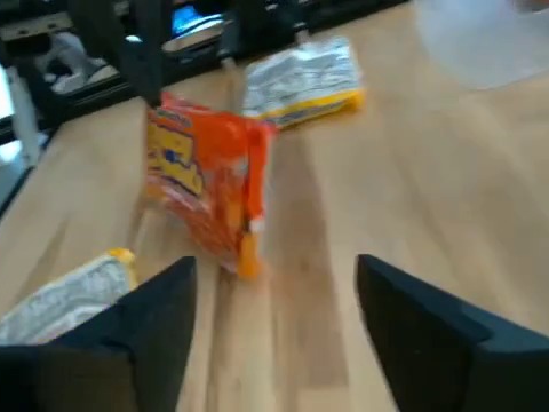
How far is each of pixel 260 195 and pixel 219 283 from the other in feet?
0.29

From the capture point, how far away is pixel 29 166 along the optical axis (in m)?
0.52

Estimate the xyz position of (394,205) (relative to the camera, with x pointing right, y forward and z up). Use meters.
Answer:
(0.087, 0.279, 0.000)

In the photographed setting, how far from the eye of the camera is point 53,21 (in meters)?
0.25

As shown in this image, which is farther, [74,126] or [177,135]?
[74,126]

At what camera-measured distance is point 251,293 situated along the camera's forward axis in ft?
0.87

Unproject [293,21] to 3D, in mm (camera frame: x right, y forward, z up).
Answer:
(24, 499, 247)

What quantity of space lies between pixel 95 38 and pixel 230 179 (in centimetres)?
14.1

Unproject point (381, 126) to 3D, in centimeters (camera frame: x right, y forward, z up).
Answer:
(9.5, 34.2, 7.1)

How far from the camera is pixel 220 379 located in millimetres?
229

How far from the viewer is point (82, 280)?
28.8 cm

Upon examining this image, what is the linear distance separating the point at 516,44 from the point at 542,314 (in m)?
0.27

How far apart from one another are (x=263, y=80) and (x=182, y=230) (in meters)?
0.18

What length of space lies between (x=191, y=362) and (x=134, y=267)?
11.3cm

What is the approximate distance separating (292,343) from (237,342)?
0.04 metres

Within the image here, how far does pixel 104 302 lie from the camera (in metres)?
0.27

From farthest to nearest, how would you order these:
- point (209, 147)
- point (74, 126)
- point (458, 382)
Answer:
point (74, 126) → point (209, 147) → point (458, 382)

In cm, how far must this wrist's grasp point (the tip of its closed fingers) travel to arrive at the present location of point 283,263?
16.6

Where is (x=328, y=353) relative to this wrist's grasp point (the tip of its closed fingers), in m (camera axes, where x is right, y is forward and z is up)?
(0.029, 0.112, -0.068)

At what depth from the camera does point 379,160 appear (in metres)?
0.31

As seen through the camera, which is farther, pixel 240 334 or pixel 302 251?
pixel 302 251

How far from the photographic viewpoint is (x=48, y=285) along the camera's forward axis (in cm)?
29.1

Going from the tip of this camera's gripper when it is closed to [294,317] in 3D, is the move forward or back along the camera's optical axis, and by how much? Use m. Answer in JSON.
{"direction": "forward", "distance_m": 0.133}

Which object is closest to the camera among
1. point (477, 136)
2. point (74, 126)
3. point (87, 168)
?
point (477, 136)

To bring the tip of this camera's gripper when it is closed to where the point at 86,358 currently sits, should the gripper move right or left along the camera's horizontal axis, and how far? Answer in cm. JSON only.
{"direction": "left", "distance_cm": 2.6}

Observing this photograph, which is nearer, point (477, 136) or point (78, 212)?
point (477, 136)

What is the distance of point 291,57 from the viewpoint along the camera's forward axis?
0.39 m
